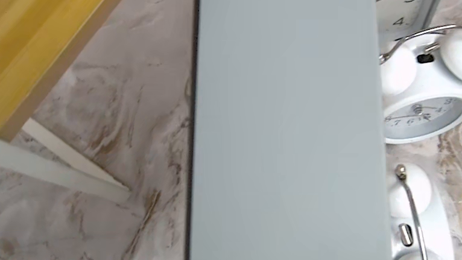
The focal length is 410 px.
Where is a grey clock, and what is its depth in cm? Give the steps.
Pixel: (284, 124)
Edges: (190, 177), (385, 177)
Size in pixels = 385 - 190 = 195 px
True size ≈ 3.8 cm
Distance = focal length * true size / size in pixels = 410 * 3.8 / 195 = 8.0 cm
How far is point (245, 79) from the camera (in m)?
0.08
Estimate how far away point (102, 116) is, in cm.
36.1
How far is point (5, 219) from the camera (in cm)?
33.7
